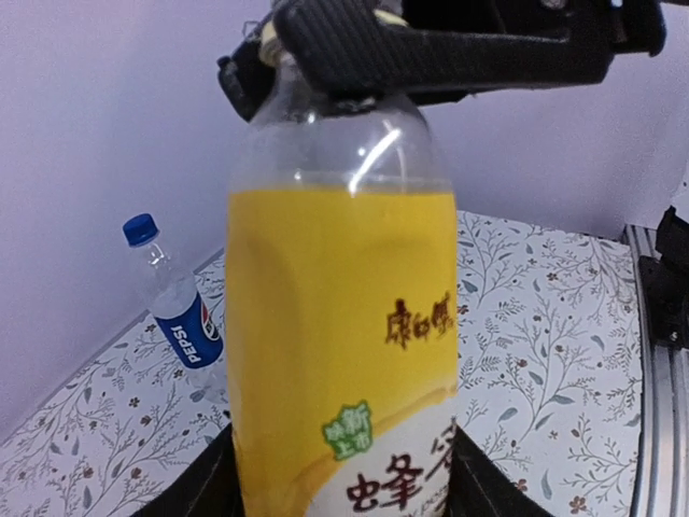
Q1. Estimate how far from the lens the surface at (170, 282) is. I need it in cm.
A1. 31.4 cm

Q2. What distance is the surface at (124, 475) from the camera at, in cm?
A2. 31.7 cm

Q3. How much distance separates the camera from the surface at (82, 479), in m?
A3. 0.307 m

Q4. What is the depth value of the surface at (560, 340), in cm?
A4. 39.6 cm

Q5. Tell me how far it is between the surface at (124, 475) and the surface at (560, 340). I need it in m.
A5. 0.548 m

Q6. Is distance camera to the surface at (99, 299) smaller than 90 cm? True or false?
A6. true

